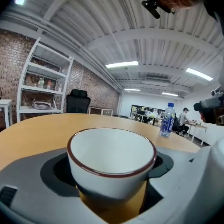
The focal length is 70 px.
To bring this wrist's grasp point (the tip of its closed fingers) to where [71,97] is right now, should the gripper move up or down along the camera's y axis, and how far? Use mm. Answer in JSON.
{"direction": "up", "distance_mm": 336}

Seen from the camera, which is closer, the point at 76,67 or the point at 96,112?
the point at 76,67

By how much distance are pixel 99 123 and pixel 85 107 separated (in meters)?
0.962

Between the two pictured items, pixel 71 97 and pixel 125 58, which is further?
pixel 125 58

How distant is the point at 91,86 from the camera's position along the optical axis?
9.227 feet

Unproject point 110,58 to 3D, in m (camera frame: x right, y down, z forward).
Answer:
(-0.039, -2.262, 2.336)

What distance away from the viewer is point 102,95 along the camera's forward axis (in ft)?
12.307

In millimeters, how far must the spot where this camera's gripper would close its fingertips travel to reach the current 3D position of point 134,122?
572

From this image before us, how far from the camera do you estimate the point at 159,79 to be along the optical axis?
280.3 cm

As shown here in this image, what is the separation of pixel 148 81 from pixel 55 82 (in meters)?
4.004

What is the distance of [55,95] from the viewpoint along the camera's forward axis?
1.517 metres

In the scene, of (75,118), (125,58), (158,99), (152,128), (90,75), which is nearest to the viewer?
(75,118)

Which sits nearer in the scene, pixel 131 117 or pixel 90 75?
pixel 90 75

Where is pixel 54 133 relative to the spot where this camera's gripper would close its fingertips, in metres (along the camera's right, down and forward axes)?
(-0.215, 0.025, 0.079)

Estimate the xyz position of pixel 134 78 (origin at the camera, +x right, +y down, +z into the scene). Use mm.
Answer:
(1429, -2146, 3806)

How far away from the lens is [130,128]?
1.456 feet

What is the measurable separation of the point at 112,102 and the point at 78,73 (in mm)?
3436

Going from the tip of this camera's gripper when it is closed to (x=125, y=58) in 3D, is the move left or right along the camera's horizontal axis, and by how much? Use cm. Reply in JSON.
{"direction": "right", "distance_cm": 53.5}

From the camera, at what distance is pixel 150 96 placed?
477.6 cm

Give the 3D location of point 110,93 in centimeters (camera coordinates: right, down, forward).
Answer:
(-7.8, -134.9, 467.8)

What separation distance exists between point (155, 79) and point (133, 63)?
1979 millimetres

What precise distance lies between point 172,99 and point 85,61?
615.4 centimetres

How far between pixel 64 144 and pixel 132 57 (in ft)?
10.101

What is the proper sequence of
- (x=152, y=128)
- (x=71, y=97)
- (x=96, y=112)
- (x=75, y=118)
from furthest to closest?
(x=96, y=112)
(x=71, y=97)
(x=152, y=128)
(x=75, y=118)

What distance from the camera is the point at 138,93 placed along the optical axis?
5.068 meters

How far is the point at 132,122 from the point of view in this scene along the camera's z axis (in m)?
0.640

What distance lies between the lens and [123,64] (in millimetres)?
1860
